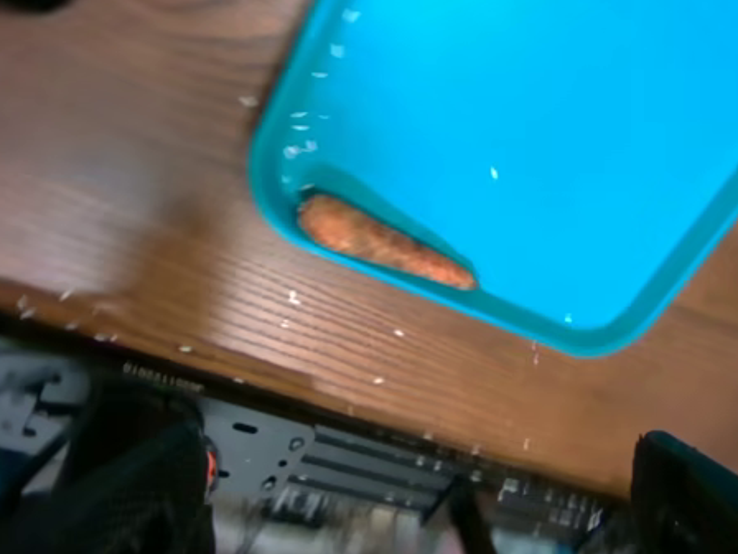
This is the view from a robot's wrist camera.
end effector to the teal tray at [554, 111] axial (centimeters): 24.3
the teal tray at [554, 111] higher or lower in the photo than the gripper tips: higher
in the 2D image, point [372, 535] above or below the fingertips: below
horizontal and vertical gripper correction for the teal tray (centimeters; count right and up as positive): (+7.7, +1.5)
